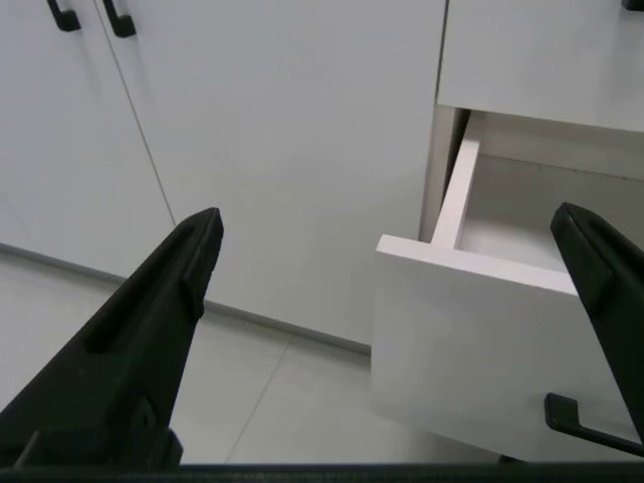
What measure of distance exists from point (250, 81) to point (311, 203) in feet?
0.518

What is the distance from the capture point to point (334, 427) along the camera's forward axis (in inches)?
27.10

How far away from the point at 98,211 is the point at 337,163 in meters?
0.432

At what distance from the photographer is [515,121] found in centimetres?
59.6

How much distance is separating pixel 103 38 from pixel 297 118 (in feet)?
0.791

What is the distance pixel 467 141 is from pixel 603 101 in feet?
0.408

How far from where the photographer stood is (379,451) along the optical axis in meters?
0.658

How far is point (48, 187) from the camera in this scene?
0.733 metres

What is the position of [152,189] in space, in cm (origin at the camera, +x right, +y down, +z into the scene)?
(-24.0, -7.3, 64.7)

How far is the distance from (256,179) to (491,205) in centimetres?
30.9

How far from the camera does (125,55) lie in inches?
20.64

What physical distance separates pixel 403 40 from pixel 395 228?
21.5 centimetres

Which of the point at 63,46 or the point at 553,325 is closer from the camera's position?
the point at 553,325

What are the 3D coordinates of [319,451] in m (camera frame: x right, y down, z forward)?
(-0.003, 0.321, 0.669)

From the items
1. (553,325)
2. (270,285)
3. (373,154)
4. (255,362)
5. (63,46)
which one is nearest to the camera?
(553,325)

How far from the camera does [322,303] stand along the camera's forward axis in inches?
26.07

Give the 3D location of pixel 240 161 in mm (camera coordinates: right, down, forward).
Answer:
(-100, -99, 556)

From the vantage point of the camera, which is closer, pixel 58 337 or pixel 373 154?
pixel 373 154

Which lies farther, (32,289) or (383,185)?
(32,289)

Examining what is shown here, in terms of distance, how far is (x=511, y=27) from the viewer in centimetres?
36.1

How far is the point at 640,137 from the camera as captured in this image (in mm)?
545

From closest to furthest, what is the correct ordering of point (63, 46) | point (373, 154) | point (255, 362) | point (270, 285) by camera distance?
point (373, 154)
point (63, 46)
point (270, 285)
point (255, 362)

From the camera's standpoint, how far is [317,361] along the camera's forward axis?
0.773m
